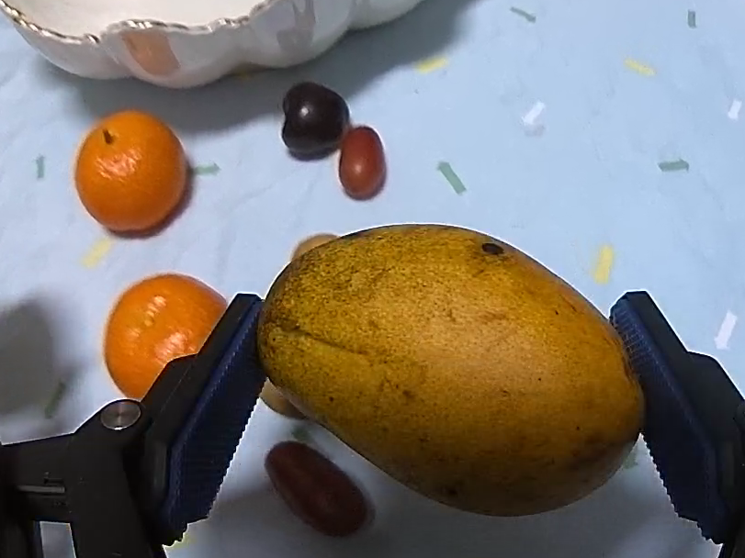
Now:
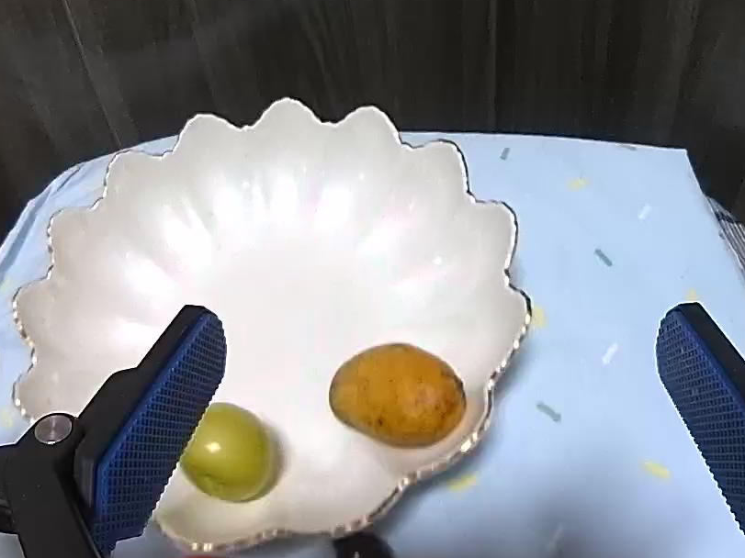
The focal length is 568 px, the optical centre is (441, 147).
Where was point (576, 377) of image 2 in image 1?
out of view
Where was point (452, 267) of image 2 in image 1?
out of view
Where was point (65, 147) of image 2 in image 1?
out of view
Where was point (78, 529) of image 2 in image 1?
on the gripper
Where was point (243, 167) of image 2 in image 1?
out of view
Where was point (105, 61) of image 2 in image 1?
out of view
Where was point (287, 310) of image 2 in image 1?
out of view
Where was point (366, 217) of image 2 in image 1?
out of view
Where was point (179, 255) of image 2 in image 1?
out of view
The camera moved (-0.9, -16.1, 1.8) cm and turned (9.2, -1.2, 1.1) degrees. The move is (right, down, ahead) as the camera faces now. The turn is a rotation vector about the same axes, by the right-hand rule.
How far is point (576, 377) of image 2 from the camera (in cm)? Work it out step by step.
In image 1: out of view, so can't triangulate
Estimated depth ≈ 28.4 cm
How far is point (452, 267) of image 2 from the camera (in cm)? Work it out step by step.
In image 1: out of view, so can't triangulate
Estimated depth ≈ 31.5 cm
